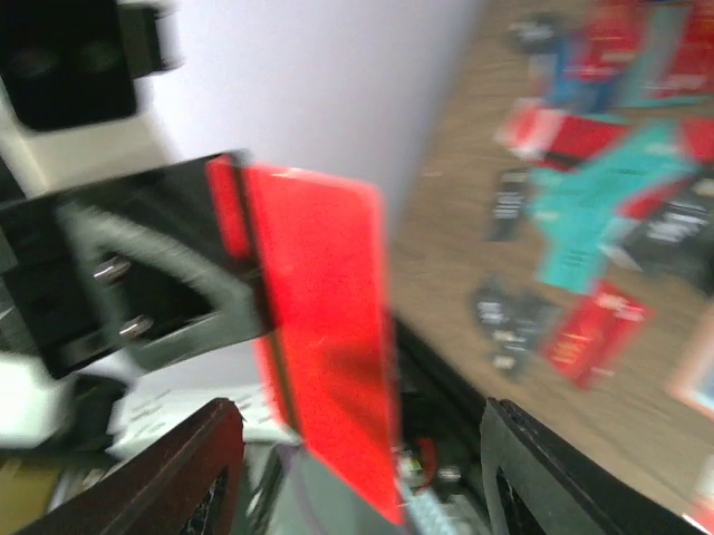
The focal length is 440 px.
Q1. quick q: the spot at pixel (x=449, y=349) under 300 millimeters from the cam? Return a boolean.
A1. false

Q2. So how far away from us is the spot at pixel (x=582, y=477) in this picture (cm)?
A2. 6.0 centimeters

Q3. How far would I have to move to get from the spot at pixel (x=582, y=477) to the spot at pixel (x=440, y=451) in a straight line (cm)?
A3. 44.1 centimeters

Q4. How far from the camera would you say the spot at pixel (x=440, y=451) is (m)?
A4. 0.464 meters

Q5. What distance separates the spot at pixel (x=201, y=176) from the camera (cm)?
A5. 14.5 centimeters

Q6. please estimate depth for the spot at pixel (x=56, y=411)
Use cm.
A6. 40.6 centimeters

